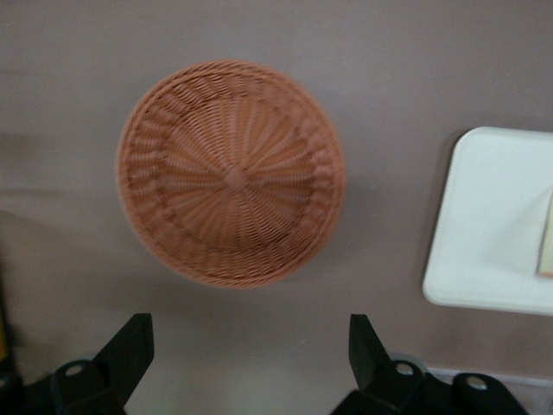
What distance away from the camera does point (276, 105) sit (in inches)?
17.32

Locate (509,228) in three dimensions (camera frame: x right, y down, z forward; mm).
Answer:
(340, 25, 491)

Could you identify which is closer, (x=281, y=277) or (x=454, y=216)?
(x=281, y=277)

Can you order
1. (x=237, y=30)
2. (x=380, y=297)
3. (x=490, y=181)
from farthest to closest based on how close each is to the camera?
(x=380, y=297) > (x=490, y=181) > (x=237, y=30)

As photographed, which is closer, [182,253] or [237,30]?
[237,30]

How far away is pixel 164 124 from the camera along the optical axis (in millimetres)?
444

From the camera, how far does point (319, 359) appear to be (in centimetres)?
56.3

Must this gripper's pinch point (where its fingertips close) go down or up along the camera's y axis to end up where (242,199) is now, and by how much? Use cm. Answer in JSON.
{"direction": "up", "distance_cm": 7.1}

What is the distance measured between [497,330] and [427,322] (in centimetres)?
11.5

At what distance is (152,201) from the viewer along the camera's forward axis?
470 mm

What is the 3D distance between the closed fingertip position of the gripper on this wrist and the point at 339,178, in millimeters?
290

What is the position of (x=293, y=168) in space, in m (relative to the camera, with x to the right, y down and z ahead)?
(0.020, -0.061, 0.466)

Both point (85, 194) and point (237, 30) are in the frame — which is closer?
point (237, 30)

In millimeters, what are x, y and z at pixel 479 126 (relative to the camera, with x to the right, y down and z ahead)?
(274, -117, 455)

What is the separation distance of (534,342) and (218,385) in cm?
53.2

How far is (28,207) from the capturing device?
1.656 ft

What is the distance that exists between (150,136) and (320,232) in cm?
25.7

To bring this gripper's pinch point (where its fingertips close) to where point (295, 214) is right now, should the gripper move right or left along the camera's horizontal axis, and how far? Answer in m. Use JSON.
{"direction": "right", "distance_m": 0.037}

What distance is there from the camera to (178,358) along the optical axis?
57.0 cm

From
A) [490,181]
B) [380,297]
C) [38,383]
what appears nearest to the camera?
[38,383]

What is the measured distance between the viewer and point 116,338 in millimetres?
124

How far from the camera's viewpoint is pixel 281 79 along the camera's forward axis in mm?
398

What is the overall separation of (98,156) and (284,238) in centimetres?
29.4

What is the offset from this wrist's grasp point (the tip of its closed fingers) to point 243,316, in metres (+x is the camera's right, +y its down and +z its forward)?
(-0.046, 0.117, 0.381)

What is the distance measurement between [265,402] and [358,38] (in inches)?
23.50

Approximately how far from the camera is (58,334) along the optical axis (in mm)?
564

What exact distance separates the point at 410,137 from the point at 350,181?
0.335 feet
